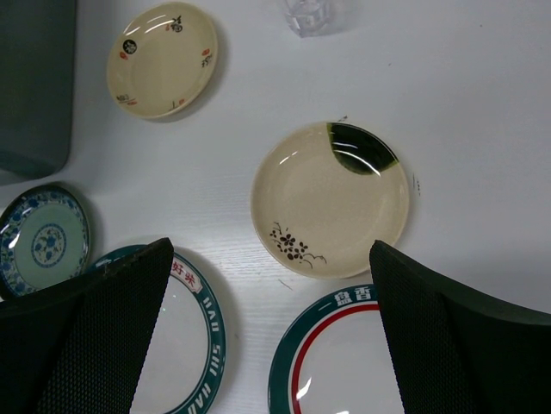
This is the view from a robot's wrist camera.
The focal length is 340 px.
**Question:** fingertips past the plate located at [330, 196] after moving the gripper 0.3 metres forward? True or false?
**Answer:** true

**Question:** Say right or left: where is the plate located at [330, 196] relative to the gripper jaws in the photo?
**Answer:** right

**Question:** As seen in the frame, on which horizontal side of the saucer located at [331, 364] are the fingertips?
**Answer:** left

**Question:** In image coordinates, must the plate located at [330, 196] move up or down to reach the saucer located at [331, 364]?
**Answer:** down

